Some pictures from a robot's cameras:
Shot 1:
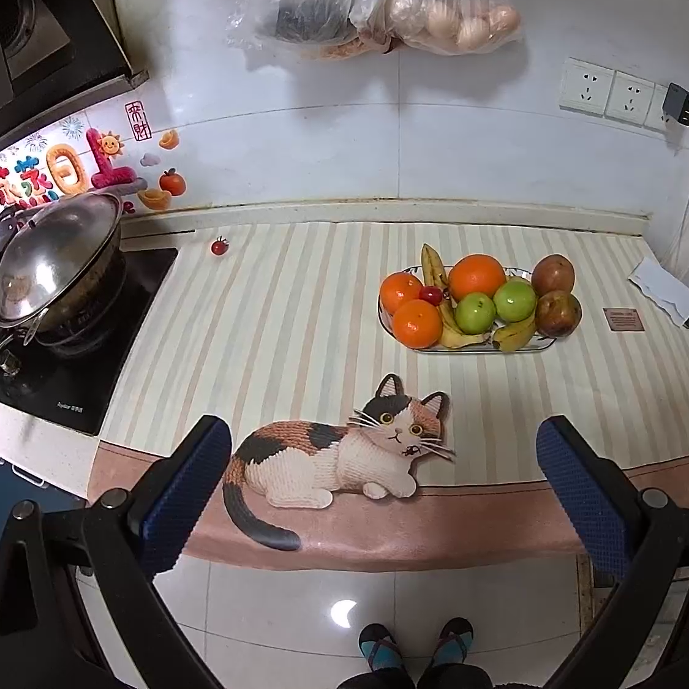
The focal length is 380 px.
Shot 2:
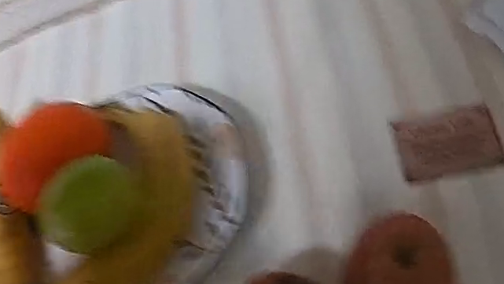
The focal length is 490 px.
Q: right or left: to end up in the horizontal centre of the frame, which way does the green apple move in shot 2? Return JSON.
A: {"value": "right"}
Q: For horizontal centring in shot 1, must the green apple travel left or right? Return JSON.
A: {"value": "left"}
